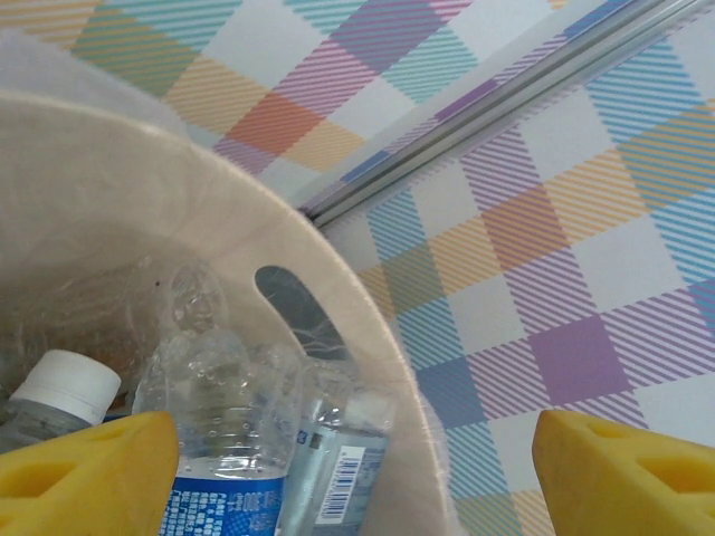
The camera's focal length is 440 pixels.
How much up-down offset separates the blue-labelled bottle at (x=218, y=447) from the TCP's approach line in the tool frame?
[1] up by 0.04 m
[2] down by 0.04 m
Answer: [2]
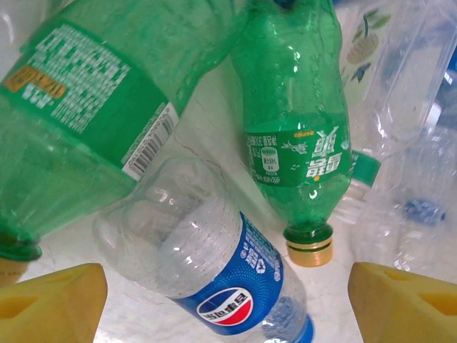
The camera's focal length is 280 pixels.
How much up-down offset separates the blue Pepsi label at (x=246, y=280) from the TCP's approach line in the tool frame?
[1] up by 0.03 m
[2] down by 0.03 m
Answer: [2]
